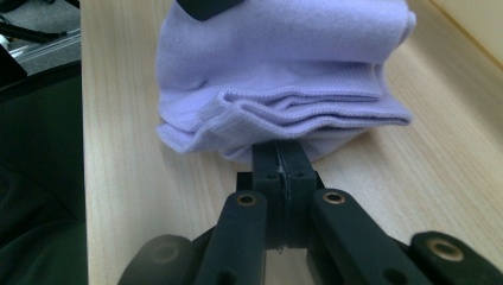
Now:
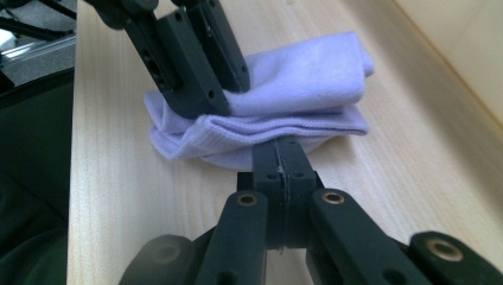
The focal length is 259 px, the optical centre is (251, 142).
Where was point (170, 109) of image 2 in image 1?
moved
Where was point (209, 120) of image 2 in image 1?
moved
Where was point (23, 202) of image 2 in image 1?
[29, 193]
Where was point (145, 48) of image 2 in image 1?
moved
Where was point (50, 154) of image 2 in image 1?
[54, 146]
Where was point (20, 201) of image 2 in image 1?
[26, 192]
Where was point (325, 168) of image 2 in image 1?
hidden
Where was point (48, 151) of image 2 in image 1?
[51, 143]
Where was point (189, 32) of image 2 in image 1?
out of view
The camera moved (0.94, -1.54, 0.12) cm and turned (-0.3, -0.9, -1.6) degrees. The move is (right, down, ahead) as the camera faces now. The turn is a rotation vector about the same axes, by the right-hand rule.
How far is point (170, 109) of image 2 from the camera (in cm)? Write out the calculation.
In image 1: it moved, so can't triangulate
Estimated depth ≈ 10.5 cm
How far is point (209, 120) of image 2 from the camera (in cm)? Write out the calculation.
In image 1: it moved, so can't triangulate
Estimated depth ≈ 9.4 cm
